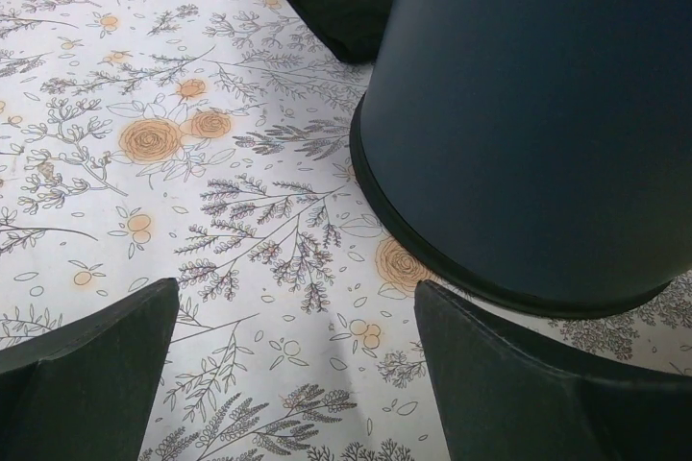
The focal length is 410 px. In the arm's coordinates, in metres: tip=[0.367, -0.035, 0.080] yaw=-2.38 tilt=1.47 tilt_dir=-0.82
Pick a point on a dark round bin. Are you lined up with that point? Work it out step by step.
Dark round bin: pixel (548, 144)
Going straight down, the gripper lands at: (288, 350)
Offset right in the image ≈ 0.094 m
Offset up in the image ≈ 0.047 m
Image right, in the arm's axes = (cos(yaw), sin(yaw)) = (cos(-2.38), sin(-2.38)) = (-0.724, -0.690)
Image up, in the arm's axes = (-sin(yaw), cos(yaw)) = (0.690, -0.724)
Move = offset right × image right + offset up × image up = 0.094 × (-0.724, -0.690) + 0.047 × (0.690, -0.724) = (-0.036, -0.099) m
New position = tip + move = (0.367, -0.035) + (-0.036, -0.099) = (0.331, -0.134) m
Distance to move = √((-0.036)² + (-0.099)²) = 0.105 m
Lined up (within 0.02 m)? 0.105 ≥ 0.02, so no
